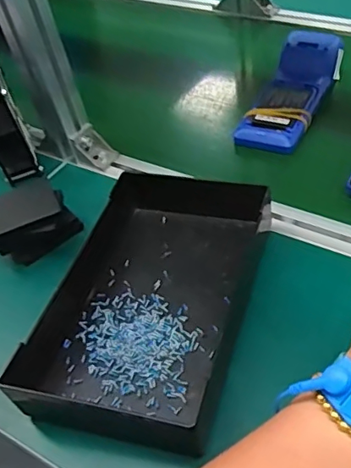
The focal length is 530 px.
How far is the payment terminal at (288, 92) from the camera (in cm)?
69.0
